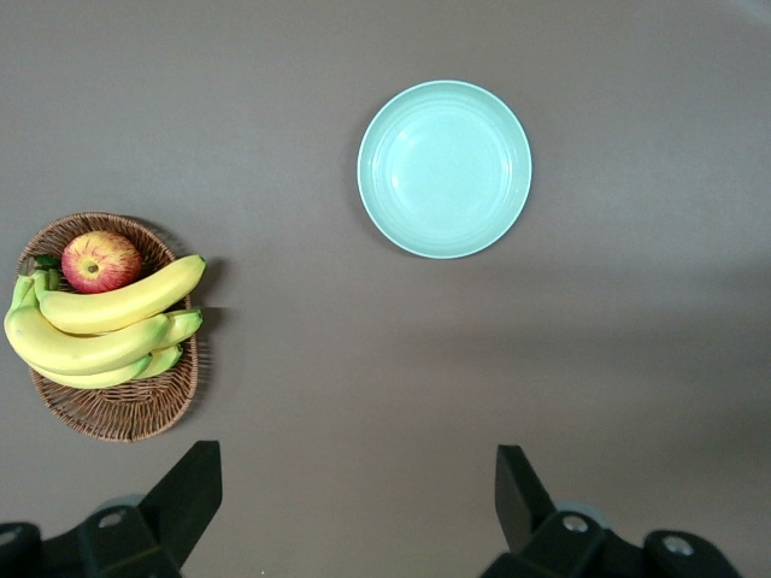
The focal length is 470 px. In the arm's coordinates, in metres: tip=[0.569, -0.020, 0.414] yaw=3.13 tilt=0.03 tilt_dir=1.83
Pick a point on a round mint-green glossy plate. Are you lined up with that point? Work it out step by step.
Round mint-green glossy plate: pixel (446, 165)
Going straight down, the gripper lands at: (378, 305)
Offset right in the picture ≈ 0.083 m
Offset up in the picture ≈ 0.166 m
Picture right, in the arm's axes = (cos(yaw), sin(yaw)) = (cos(3.13), sin(3.13)) = (-1.000, 0.012)
Picture up, in the arm's axes = (-sin(yaw), cos(yaw)) = (-0.012, -1.000)
Move = offset right × picture right + offset up × picture up = 0.083 × (-1.000, 0.012) + 0.166 × (-0.012, -1.000) = (-0.085, -0.165) m
Goal = tip + move = (0.569, -0.020) + (-0.085, -0.165) = (0.484, -0.185) m
Length of the move = √((-0.085)² + (-0.165)²) = 0.186 m
Lined up (within 0.02 m)? 0.186 ≥ 0.02, so no
